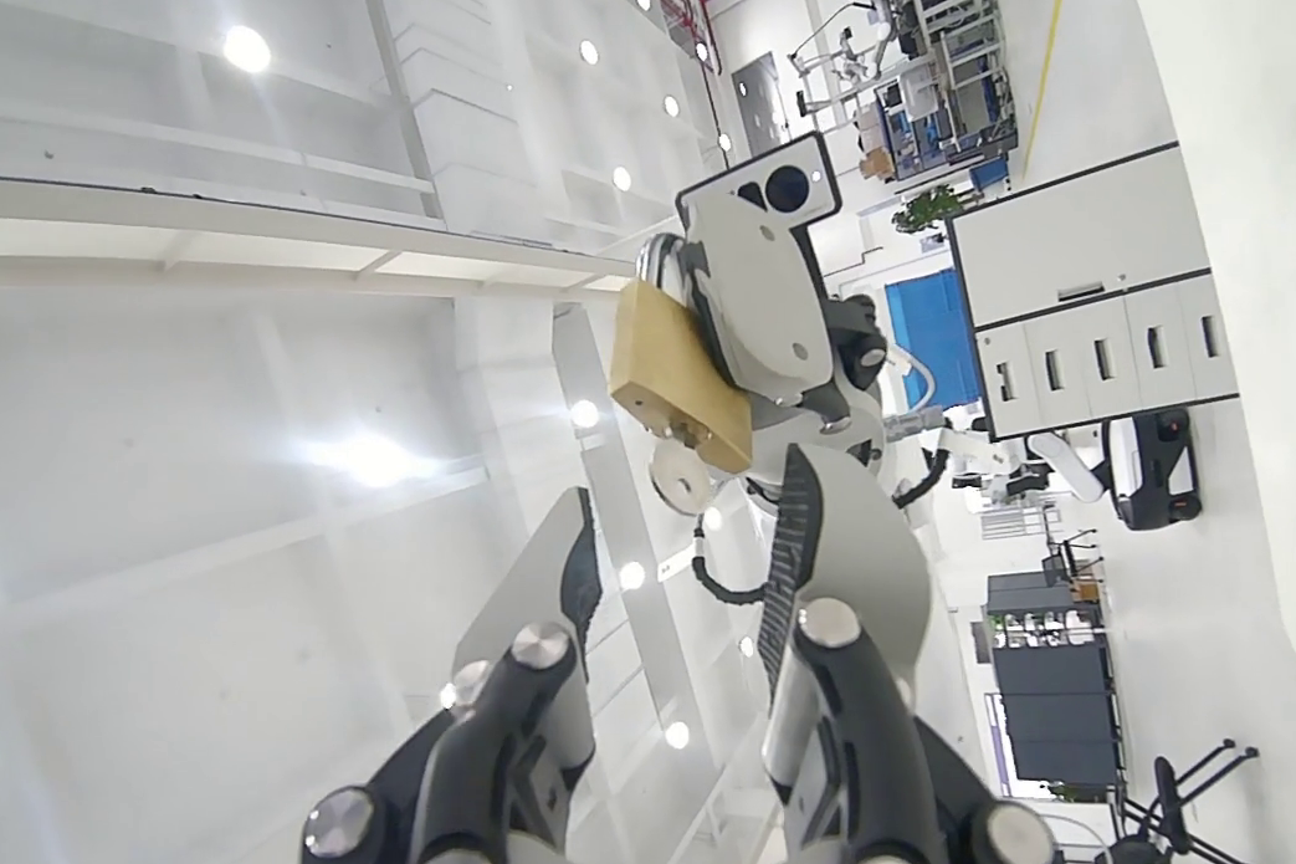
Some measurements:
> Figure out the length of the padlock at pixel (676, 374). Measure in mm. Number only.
48
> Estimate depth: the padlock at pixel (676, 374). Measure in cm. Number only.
13.7
